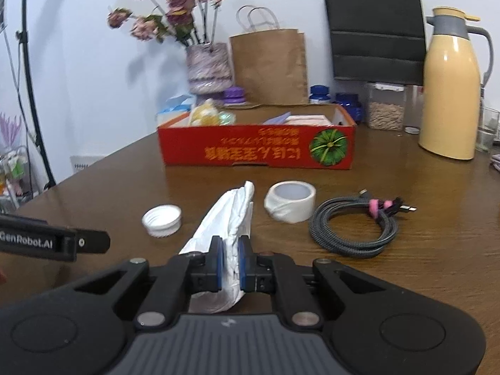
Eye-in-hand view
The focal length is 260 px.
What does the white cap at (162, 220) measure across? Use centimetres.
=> approx. 4.2cm
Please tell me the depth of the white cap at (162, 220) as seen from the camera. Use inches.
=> approx. 10.4in
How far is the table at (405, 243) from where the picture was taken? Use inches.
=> approx. 8.3in
